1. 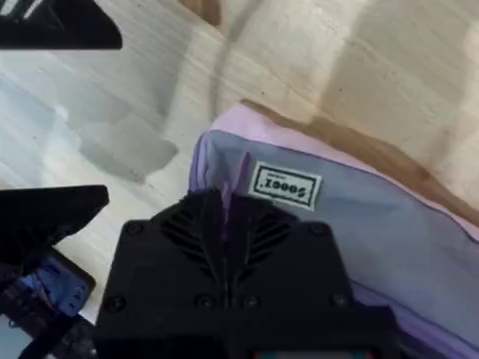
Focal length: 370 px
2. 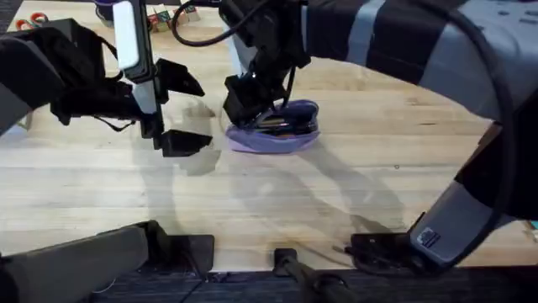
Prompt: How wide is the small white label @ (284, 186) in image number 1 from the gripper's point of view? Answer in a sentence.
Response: A gripper closing on the small white label @ (284, 186) in image number 1 needs an opening of about 19 mm.

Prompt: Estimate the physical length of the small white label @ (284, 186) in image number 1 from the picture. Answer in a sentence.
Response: At full length, the small white label @ (284, 186) in image number 1 measures close to 38 mm.

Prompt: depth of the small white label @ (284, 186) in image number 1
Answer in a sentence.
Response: Measured from the camera, the small white label @ (284, 186) in image number 1 is 205 mm away.

